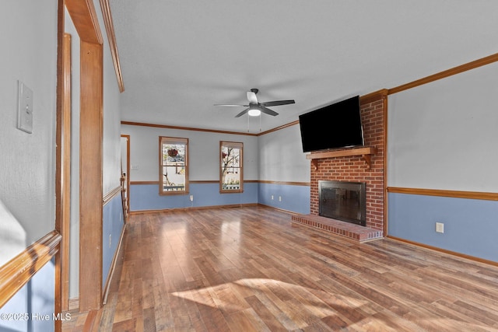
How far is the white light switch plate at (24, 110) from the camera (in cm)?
69.3
